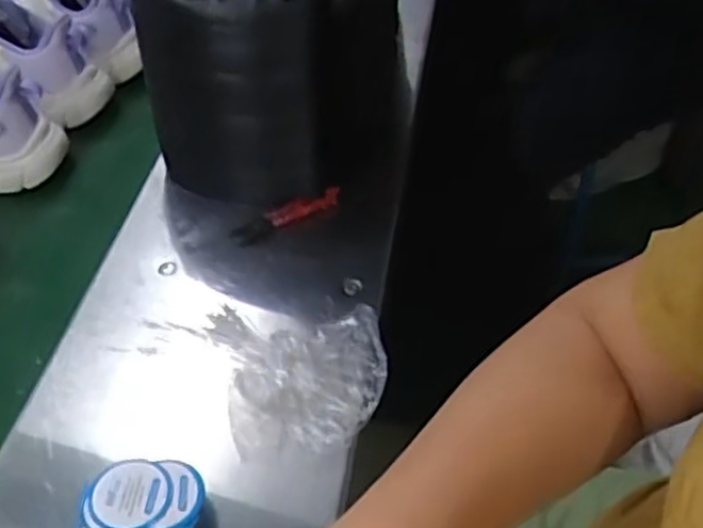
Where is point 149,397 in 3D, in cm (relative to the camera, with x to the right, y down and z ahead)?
(-14.5, 9.6, 54.6)

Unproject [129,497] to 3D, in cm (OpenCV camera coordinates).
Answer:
(-13.4, 14.1, 46.0)

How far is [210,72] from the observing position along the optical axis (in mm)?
591

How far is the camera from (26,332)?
61.9 centimetres

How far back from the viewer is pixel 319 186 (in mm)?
669

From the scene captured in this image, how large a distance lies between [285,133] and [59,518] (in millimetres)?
343

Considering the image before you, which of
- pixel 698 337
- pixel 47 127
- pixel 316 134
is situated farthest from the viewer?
pixel 47 127

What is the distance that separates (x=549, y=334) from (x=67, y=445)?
329 mm

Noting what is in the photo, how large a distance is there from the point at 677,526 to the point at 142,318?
409 mm

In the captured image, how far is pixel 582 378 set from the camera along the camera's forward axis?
0.366 metres

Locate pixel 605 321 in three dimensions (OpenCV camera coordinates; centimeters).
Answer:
(12.7, 2.9, 38.4)

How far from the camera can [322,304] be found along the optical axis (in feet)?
1.974

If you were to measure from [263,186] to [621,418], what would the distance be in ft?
1.254

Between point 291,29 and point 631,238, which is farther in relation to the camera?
point 631,238

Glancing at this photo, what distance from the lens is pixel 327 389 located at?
516 millimetres

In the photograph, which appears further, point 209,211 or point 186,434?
point 209,211

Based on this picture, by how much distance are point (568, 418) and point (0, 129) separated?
56.5 cm

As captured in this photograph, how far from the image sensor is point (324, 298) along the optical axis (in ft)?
1.982

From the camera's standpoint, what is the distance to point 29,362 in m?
0.599

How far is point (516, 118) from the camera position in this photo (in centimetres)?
107.0

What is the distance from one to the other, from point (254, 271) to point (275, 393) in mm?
132

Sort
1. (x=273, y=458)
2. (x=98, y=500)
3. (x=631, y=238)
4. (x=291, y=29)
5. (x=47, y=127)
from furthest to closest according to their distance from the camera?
(x=631, y=238) → (x=47, y=127) → (x=291, y=29) → (x=273, y=458) → (x=98, y=500)

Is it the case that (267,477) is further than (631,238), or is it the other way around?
(631,238)
